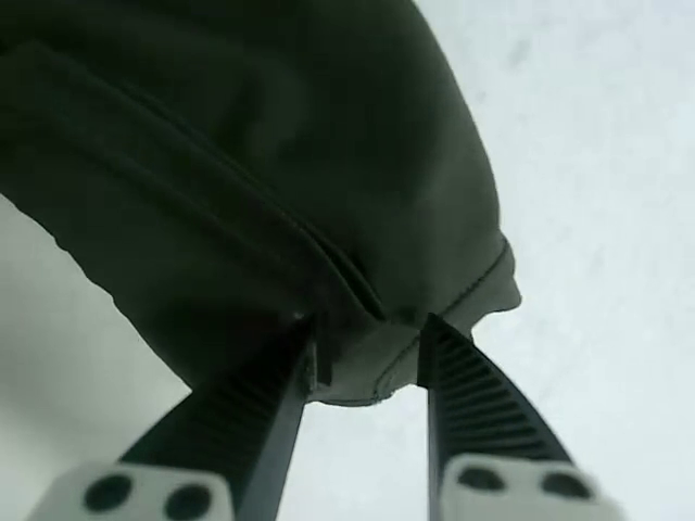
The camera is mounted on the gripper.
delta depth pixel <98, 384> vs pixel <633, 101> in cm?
Roughly 4.4cm.
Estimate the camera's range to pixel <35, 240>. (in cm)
16.7cm.
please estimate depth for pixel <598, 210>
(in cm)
Close to 16.0cm.
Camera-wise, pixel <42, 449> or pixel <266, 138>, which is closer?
Pixel <266, 138>.
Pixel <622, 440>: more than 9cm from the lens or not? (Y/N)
Y
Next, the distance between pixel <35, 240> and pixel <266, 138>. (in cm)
roughly 9.2cm
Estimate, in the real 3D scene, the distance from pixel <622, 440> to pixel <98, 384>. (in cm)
It's about 20.6cm.
